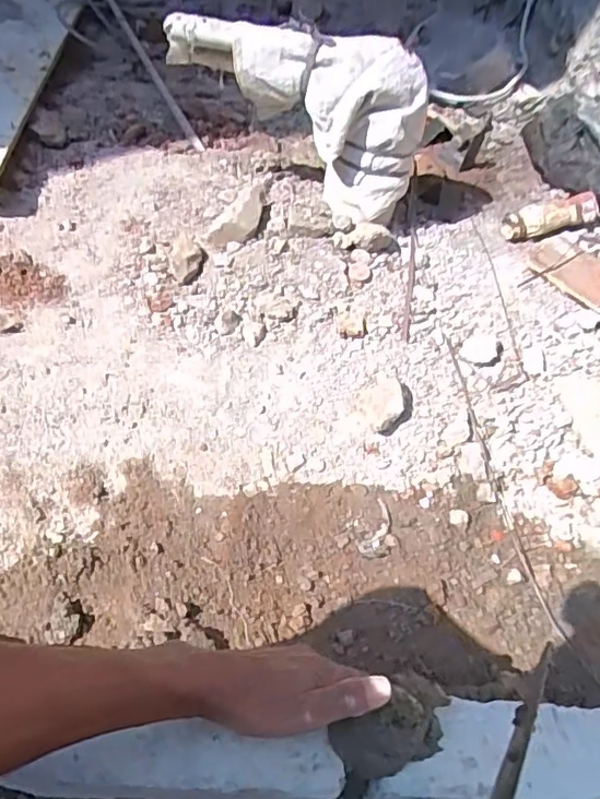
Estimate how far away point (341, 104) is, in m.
0.822
